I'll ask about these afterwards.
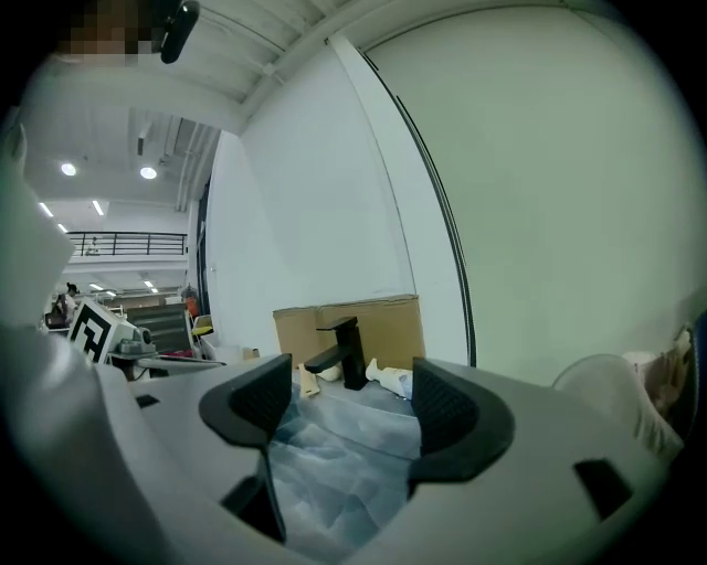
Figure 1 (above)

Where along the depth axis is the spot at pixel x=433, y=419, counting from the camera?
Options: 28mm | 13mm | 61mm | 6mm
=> 61mm
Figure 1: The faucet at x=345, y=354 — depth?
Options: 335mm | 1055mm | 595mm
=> 335mm
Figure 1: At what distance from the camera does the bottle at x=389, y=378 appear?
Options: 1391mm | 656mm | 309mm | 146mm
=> 309mm
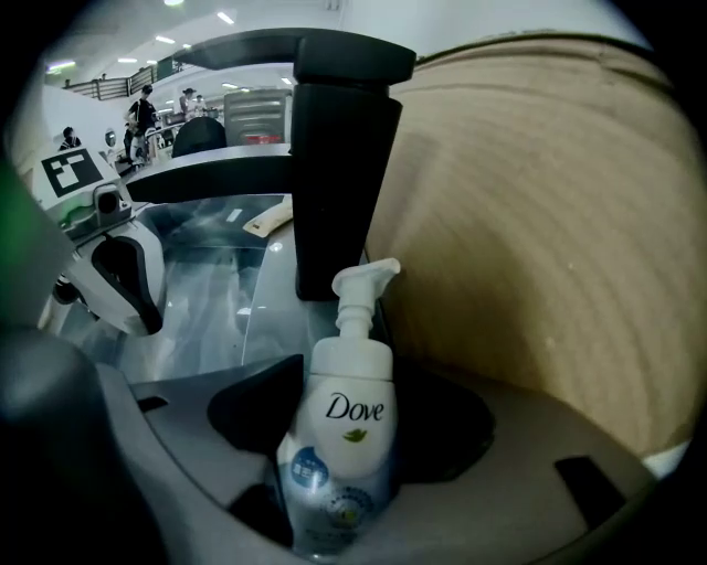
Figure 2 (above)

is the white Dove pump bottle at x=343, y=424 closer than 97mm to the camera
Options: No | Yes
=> Yes
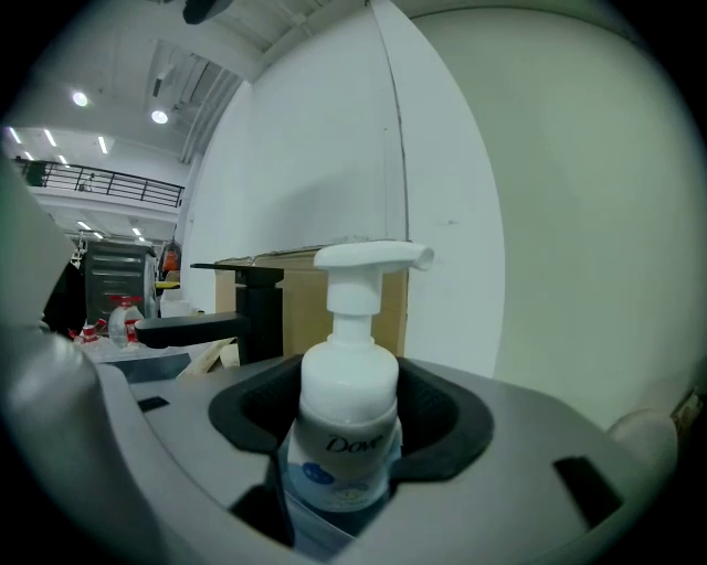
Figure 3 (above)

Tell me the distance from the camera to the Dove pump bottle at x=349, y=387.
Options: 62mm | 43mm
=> 62mm
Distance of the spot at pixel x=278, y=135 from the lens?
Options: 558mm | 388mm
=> 388mm
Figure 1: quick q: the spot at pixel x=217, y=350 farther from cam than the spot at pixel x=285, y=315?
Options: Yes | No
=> Yes
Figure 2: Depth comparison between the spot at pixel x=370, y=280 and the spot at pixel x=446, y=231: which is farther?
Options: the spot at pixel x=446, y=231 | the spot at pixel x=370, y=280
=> the spot at pixel x=370, y=280
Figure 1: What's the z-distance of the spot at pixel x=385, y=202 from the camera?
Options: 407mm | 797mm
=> 407mm
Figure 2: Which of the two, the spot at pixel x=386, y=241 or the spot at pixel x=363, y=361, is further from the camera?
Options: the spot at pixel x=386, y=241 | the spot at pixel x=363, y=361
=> the spot at pixel x=386, y=241
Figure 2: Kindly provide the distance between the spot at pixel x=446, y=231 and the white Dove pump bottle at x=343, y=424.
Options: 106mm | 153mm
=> 106mm
